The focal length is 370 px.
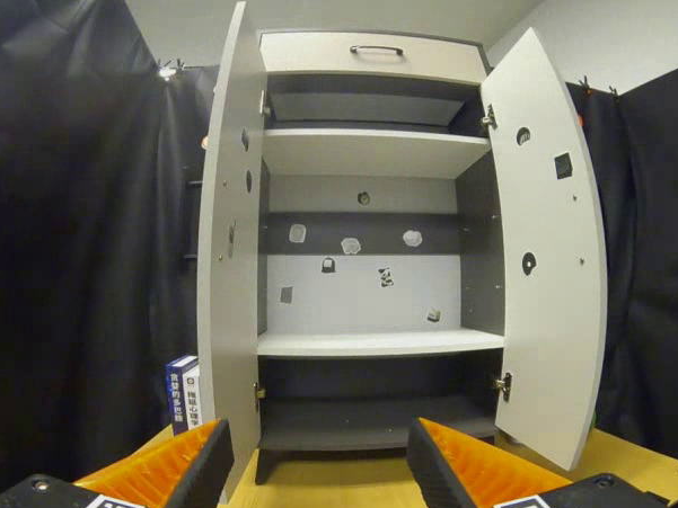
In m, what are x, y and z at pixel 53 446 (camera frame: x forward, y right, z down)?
(0.481, -0.608, 0.467)

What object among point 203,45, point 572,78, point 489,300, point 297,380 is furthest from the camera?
point 203,45

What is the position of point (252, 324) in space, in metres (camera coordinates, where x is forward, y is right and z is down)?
(0.555, -0.139, 0.129)

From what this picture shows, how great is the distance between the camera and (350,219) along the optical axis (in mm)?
916

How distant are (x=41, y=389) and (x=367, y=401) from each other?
77.3 cm

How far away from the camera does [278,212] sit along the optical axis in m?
0.90

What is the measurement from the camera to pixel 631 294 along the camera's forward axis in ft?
3.05

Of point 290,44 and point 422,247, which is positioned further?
point 422,247

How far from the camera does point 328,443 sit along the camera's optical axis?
60.2 centimetres

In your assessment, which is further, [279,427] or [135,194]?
[135,194]

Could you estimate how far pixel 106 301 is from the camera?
0.80 m

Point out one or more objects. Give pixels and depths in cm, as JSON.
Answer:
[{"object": "shelves", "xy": [378, 342], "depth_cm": 64.5}, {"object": "books", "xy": [183, 391], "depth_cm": 65.1}, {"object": "shoe cabinet", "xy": [372, 59], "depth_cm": 66.0}]

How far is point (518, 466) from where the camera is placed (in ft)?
0.30

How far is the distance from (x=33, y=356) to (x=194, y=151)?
2.798ft

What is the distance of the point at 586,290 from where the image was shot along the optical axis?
1.289ft

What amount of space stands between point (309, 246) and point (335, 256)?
0.07 m

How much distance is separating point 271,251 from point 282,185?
197 millimetres

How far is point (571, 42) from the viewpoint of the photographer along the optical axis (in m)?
1.15
